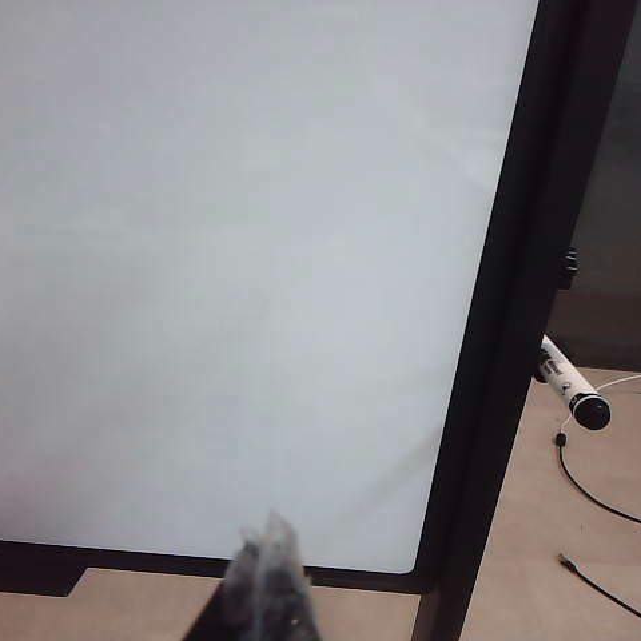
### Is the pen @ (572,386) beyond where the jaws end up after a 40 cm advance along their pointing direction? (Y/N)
N.

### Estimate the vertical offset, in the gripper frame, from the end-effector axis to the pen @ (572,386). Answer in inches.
You'd move 3.7 in down.

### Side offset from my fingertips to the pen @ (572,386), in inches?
Best guess: 4.9 in right.

